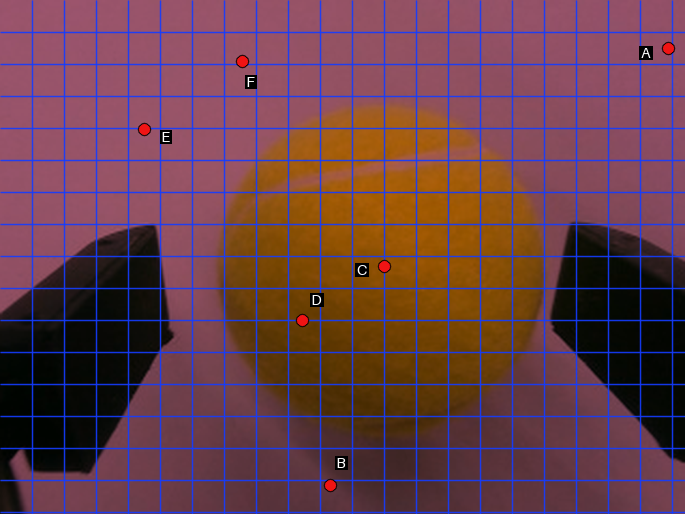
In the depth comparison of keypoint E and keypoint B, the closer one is keypoint B.
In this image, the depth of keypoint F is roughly 0.16 m.
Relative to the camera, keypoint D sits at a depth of 0.07 m.
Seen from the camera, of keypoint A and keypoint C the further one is keypoint A.
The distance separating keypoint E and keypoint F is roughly 0.04 m.
